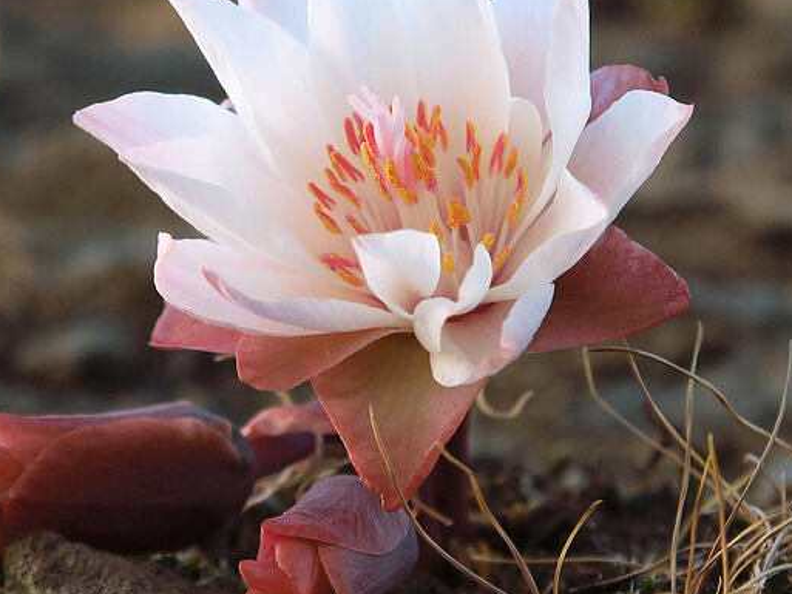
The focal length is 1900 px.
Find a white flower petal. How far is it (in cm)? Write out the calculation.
Pixel: (201, 170)
Edge pixels: (108, 102), (309, 253)
Size in pixels = sqrt((309 - 108)**2 + (253 - 102)**2) = 251 px
Physical size ~ 2.2 cm
Depth = focal length * physical size / size in pixels = 1900 * 2.2 / 251 = 16.7 cm
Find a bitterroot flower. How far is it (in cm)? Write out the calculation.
Pixel: (400, 178)
Edge pixels: (164, 298), (641, 71)
Size in pixels = sqrt((641 - 164)**2 + (298 - 71)**2) = 528 px
Physical size ~ 4.6 cm
Depth = focal length * physical size / size in pixels = 1900 * 4.6 / 528 = 16.6 cm
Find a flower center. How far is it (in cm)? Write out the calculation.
Pixel: (419, 185)
Edge pixels: (324, 172), (524, 201)
Size in pixels = sqrt((524 - 324)**2 + (201 - 172)**2) = 202 px
Physical size ~ 1.8 cm
Depth = focal length * physical size / size in pixels = 1900 * 1.8 / 202 = 16.9 cm
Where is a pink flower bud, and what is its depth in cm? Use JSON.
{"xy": [81, 483], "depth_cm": 17.2}
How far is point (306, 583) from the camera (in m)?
0.155
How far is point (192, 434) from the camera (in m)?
0.174
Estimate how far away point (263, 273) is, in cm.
16.3
